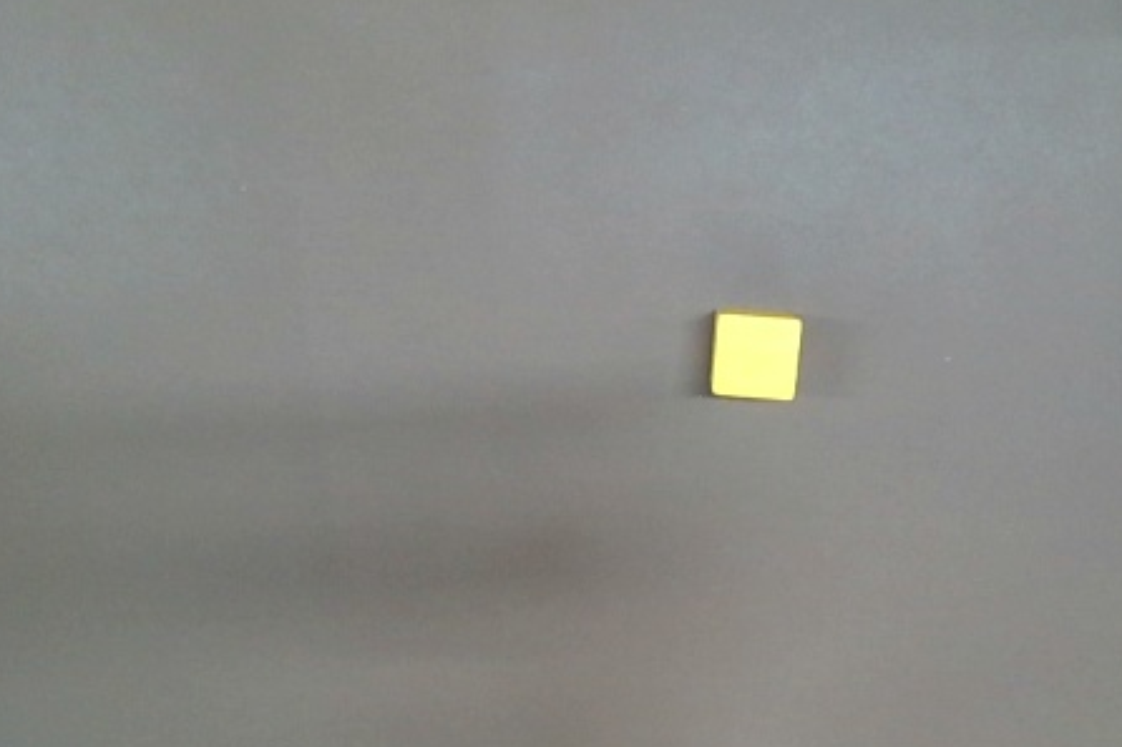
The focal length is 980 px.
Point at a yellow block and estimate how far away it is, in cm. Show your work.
Location: (755, 358)
Endpoints: (708, 353), (801, 359)
Size in the image = √((801 - 708)² + (359 - 353)²) = 93 px
True size ≈ 5.5 cm
Depth = focal length × true size / size in the image = 980 × 5.5 / 93 = 58.0 cm
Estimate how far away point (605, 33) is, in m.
0.59
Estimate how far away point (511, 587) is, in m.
0.66
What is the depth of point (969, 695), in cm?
67.1
